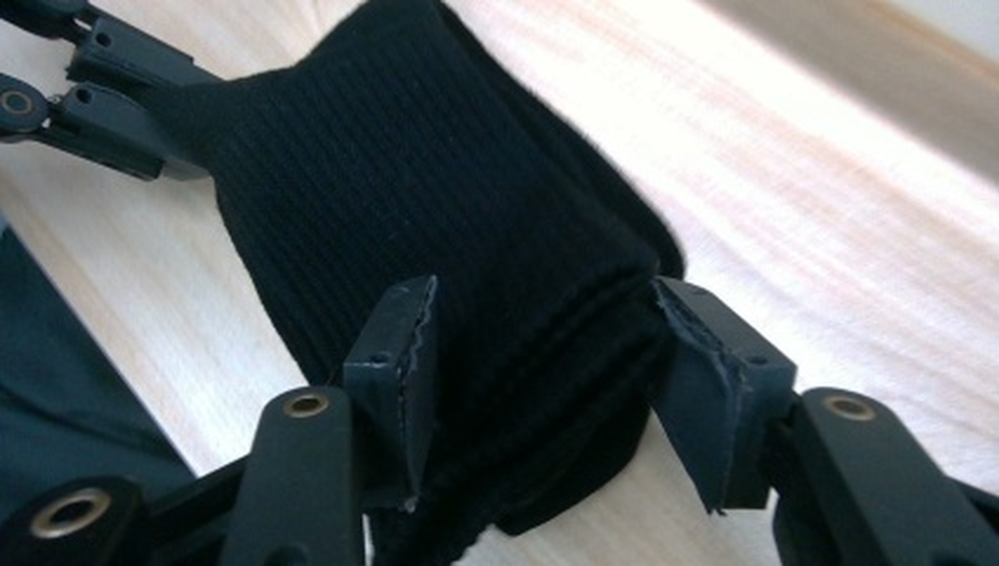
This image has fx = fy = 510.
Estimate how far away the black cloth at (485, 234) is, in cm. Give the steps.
True size: about 9.0 cm
Edges: (284, 337), (611, 170)
Apparent size = sqrt((611 - 284)^2 + (337 - 170)^2) = 367 px
Depth = focal length * true size / apparent size = 510 * 9.0 / 367 = 12.5 cm
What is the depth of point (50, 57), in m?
0.181
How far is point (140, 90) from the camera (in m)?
0.111
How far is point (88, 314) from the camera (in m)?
0.157
